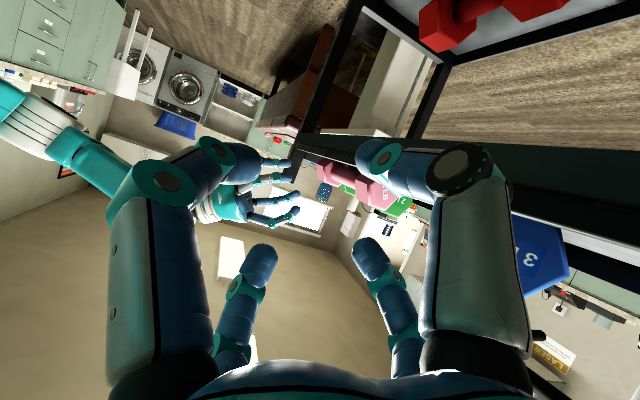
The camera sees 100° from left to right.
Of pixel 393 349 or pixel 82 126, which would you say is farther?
pixel 82 126

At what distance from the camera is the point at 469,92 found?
1640mm

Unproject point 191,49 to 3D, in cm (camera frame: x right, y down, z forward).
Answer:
(-162.7, -190.5, 343.3)

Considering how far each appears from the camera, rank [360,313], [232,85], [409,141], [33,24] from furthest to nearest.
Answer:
[232,85], [360,313], [33,24], [409,141]

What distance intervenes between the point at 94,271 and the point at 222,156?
3.27m

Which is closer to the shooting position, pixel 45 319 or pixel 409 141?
pixel 409 141

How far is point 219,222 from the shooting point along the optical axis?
5.11 metres

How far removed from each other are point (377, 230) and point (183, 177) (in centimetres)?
628.7

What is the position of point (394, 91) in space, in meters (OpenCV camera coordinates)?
(0.310, -0.452, 1.129)

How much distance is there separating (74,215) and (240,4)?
332.6cm

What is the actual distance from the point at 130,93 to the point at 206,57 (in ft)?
3.44

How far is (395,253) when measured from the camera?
6603 millimetres

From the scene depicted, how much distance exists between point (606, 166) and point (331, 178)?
37.3 cm

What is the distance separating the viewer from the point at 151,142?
14.648 ft

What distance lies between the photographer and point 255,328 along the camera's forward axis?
2.64m

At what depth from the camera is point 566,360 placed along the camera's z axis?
2.13 meters

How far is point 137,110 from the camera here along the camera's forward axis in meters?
4.30

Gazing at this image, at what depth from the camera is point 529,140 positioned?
1991 mm

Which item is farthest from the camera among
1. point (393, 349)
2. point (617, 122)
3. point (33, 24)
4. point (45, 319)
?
point (45, 319)

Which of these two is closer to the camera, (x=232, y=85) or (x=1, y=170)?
(x=1, y=170)

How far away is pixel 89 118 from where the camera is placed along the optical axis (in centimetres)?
367.8

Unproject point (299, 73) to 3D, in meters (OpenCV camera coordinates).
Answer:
(-0.198, -1.222, 2.619)

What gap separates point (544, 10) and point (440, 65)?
0.960ft
